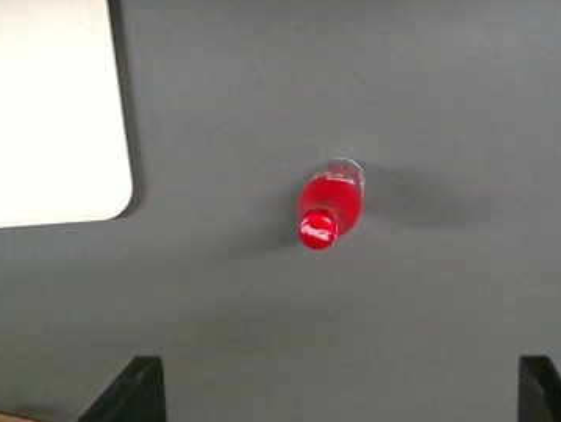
Camera distance of pixel (338, 67)? Report lengths in centimeters. Format: JSON
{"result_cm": 57.7}
How far from the camera would you say pixel (311, 258) is? Report lengths in centimeters. Format: JSON
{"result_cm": 62.5}
In this picture, how far from the camera is pixel (449, 280)? Report lengths in centimeters. Format: JSON
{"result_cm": 60.8}
Let me check the distance from pixel (375, 410) to pixel (338, 67). Report lengths in centimeters. Format: JSON
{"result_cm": 36.3}
How far off is pixel (224, 103) from whoever took this picture? Report lengths in centimeters. Format: JSON
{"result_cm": 60.3}
Depth of pixel (375, 410) from the viewer? Report lengths in centimeters. Format: JSON
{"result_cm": 65.3}
